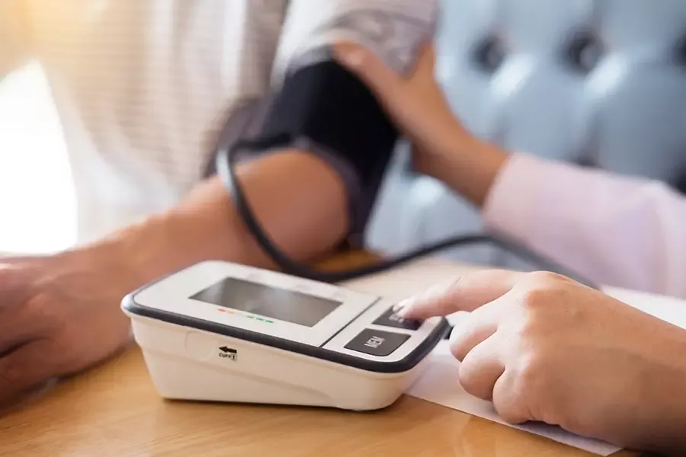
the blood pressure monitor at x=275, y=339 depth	0.459 metres
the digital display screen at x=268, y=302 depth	0.494 metres
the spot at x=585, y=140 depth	0.865 metres
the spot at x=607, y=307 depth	0.451 metres
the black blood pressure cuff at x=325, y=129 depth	0.707 metres
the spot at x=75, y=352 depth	0.500 metres
